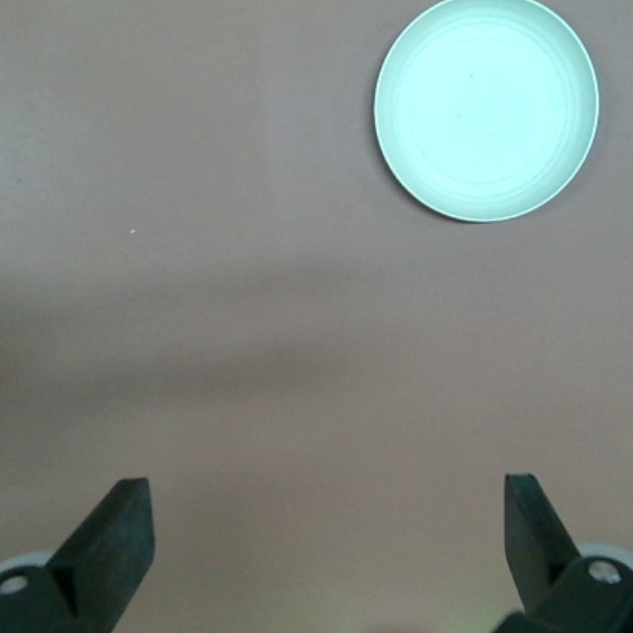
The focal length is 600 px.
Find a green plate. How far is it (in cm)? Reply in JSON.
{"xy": [485, 93], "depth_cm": 61.1}
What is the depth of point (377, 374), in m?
0.656
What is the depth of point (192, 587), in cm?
69.3
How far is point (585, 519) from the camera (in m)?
0.680
